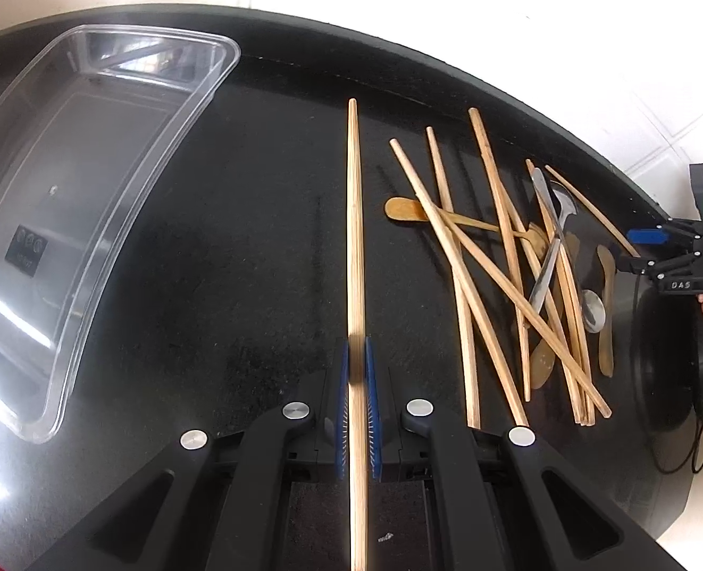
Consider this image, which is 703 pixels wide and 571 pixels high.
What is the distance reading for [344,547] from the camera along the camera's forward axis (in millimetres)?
123

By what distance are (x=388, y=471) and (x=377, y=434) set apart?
1.1 centimetres

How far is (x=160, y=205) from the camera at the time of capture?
0.480 feet

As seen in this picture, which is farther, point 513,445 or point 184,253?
point 184,253

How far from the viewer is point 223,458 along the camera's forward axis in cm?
6.6

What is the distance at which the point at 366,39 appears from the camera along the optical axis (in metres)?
0.185

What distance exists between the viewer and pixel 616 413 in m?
0.200

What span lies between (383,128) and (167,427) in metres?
0.223

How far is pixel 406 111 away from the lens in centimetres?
22.1

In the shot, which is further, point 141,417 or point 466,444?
point 141,417

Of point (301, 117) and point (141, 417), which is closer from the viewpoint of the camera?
point (141, 417)

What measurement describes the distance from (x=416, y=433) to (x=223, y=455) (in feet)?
0.155

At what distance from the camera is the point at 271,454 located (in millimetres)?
63

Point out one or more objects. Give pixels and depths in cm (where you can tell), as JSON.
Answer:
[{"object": "clear plastic tray", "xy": [214, 80]}, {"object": "counter", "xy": [245, 266], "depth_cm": 15.3}]

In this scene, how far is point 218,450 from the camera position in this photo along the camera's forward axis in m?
0.067

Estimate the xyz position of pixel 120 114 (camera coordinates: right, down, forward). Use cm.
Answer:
(-15.2, -11.0, 15.3)

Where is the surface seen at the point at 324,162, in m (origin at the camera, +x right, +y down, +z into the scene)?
(-0.016, -0.072, 0.183)
